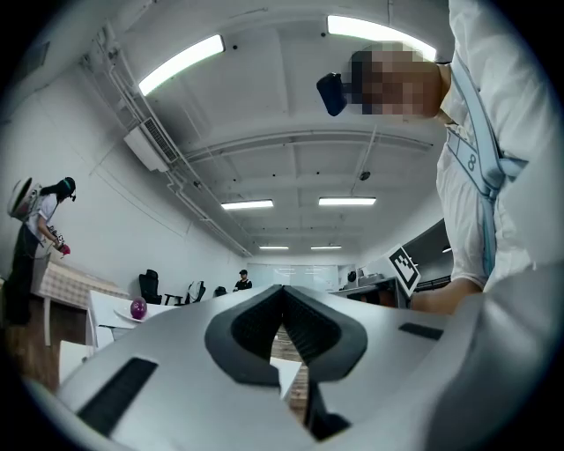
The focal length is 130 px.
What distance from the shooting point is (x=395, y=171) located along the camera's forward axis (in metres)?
2.511

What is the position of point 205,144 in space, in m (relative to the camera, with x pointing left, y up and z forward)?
(1.468, 1.522, 2.131)

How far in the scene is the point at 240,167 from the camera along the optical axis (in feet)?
9.545

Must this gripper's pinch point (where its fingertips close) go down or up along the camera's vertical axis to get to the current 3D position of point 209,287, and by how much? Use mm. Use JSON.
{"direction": "down", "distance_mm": 2083}

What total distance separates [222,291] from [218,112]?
5.120 metres

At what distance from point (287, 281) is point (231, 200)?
4.114 metres

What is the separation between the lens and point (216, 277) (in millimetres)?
4232

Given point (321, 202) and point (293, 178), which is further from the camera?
point (293, 178)

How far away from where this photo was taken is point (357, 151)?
7.557ft

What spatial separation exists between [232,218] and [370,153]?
370.9 centimetres

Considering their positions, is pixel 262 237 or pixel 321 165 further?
pixel 262 237

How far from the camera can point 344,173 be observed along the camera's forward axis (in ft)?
9.596

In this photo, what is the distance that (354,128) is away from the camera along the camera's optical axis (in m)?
1.749

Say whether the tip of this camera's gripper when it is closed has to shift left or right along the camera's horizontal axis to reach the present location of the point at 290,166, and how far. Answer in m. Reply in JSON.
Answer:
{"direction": "right", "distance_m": 0.176}

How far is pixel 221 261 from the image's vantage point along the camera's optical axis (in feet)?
15.209

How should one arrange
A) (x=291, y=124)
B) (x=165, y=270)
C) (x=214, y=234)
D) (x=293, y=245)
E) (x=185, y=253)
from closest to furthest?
1. (x=291, y=124)
2. (x=165, y=270)
3. (x=185, y=253)
4. (x=214, y=234)
5. (x=293, y=245)

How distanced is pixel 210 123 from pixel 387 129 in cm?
300.9

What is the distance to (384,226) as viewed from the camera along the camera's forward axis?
12.606 ft

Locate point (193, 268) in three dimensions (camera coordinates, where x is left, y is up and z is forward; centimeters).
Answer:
(252.1, -129.1, 326.5)

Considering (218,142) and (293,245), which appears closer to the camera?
(218,142)

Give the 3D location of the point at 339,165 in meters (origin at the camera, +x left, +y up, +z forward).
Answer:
(-1.285, 1.295, 2.701)

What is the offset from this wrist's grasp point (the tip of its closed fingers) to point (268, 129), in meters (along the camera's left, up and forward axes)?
(0.237, 1.611, 1.817)

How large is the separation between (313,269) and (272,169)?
466.4 centimetres

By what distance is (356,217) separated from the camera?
450.6cm

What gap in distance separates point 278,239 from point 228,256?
2.437 metres

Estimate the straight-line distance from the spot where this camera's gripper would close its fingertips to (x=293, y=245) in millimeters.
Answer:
6280

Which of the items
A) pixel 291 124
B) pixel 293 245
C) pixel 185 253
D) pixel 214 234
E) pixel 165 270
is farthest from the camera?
pixel 293 245
